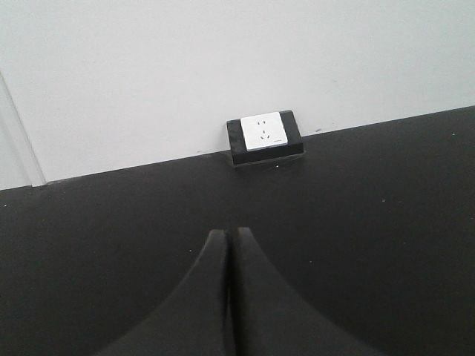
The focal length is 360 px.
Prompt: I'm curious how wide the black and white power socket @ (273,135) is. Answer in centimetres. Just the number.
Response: 14.4

